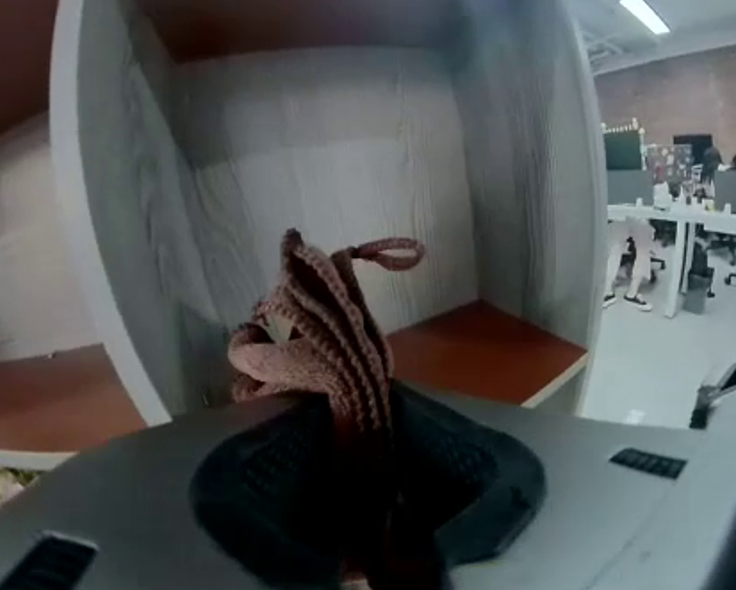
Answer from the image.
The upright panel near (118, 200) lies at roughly 8 centimeters from the camera.
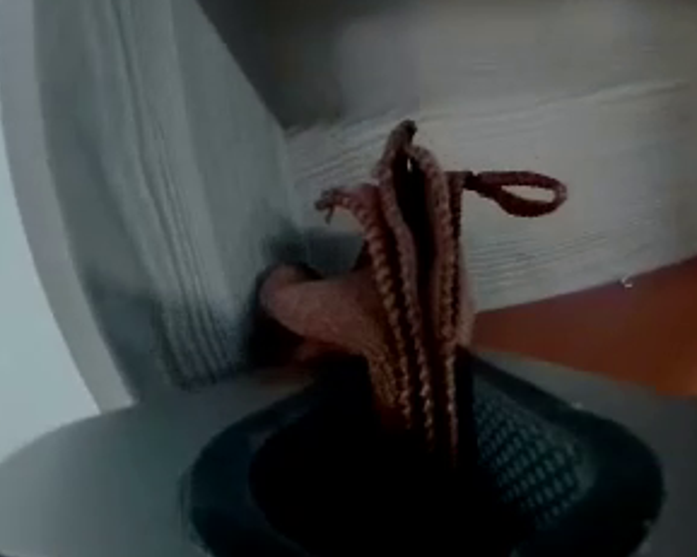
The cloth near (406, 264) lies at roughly 9 centimeters from the camera.
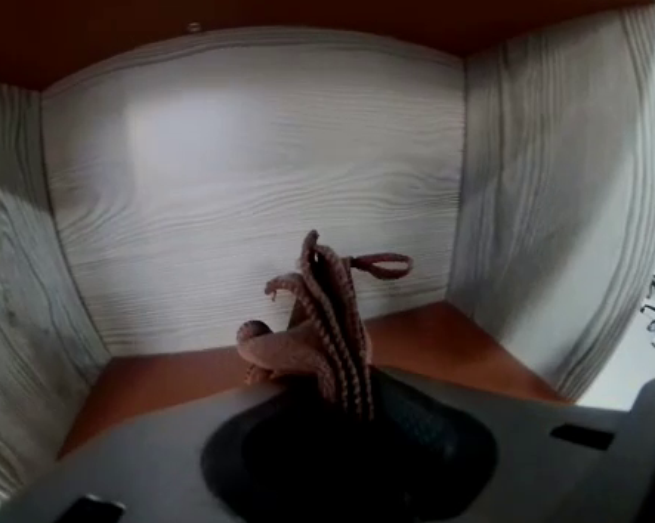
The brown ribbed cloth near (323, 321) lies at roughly 9 centimeters from the camera.
